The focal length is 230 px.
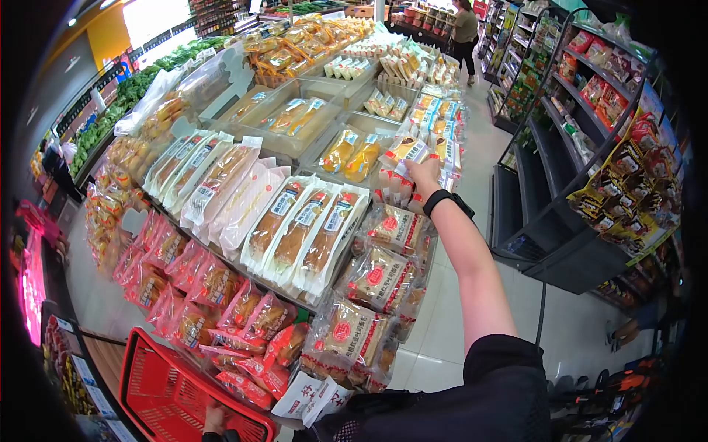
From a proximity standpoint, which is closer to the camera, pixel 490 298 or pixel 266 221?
pixel 490 298

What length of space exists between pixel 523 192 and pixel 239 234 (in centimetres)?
156.1

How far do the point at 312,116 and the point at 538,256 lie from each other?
1501 millimetres

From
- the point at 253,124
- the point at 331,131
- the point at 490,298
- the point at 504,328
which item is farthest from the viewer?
the point at 331,131

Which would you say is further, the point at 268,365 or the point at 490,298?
the point at 268,365

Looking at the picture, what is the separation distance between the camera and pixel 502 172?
1618 millimetres

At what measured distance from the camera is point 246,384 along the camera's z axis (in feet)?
1.110

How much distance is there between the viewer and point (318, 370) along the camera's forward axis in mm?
385

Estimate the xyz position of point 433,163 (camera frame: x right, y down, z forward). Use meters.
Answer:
(0.178, -0.118, 0.475)

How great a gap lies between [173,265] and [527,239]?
65.30 inches

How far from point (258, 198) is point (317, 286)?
226 millimetres

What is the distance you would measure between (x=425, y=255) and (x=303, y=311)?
0.332 m

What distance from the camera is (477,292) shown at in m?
0.261

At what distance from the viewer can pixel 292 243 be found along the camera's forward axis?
43.1 cm

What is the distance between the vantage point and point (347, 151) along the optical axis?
659 mm

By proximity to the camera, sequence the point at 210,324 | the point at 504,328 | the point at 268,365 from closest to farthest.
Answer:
the point at 504,328 < the point at 268,365 < the point at 210,324

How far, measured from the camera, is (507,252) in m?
1.257

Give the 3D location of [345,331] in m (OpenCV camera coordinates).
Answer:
(-0.015, 0.209, 0.375)

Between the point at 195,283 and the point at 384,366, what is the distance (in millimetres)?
456

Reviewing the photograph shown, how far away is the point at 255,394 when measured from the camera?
1.070 feet

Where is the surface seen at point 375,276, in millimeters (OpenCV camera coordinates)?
(43, 119, 439)

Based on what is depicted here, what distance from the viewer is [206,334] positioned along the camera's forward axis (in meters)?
0.403

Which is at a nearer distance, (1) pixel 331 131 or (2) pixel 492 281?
(2) pixel 492 281
